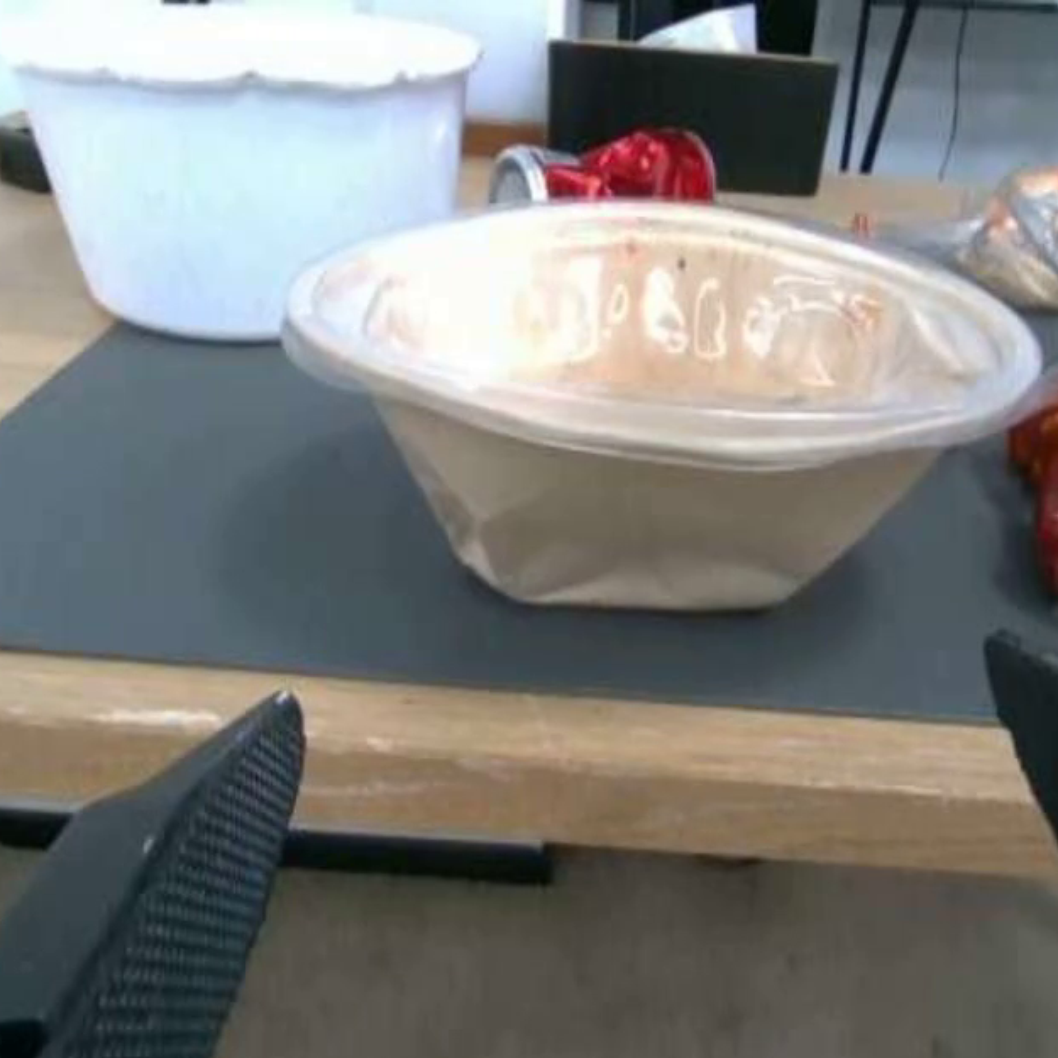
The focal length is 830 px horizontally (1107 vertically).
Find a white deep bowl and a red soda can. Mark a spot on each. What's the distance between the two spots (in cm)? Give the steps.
White deep bowl: pixel (242, 161), depth ~ 34.1 cm
Red soda can: pixel (620, 166), depth ~ 48.5 cm
Difference across the image ~ 17.6 cm
Depth difference = 48.5 - 34.1 = 14.4 cm
Distance = sqrt(difference across the image**2 + depth difference**2) = sqrt(17.6**2 + 14.4**2) = 22.7 cm
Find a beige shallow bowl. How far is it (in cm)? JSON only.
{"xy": [666, 407], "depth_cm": 18.3}
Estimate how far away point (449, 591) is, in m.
0.262
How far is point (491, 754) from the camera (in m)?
0.215
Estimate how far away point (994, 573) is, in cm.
27.9
